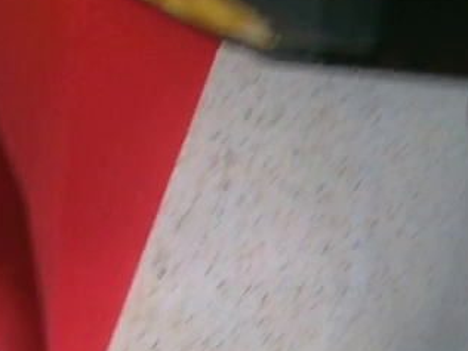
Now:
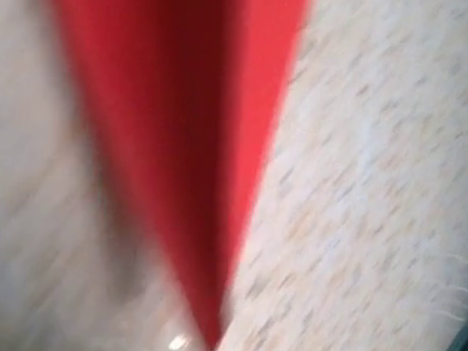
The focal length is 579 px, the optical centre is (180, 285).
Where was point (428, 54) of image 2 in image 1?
[291, 248]
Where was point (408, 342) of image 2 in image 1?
out of view
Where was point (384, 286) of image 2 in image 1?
out of view
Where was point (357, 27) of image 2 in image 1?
[209, 251]
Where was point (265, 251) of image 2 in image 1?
out of view
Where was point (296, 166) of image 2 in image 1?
[164, 338]
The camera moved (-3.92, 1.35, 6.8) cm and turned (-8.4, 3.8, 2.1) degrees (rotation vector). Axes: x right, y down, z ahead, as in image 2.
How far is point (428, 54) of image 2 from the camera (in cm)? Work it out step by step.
Same point in image 1: (291, 248)
Lens distortion: small
Without the rotation = (291, 248) rotated by (8.4, -3.8, -2.1) degrees = (250, 159)
Shift in x = 250 - 428 = -178 px
Pixels from centre = 250 - 180 = 70 px
Depth = (focal length * move right - pixels from centre * move ahead) / shift = (579 * (-3.92) - 70 * 6.8) / (-178) = (-2269.68 - 476) / (-178) = -2745.68 / (-178) = 15.4 cm
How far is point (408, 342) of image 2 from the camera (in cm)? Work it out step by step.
Same point in image 1: out of view, so can't triangulate
Depth: about 23.6 cm
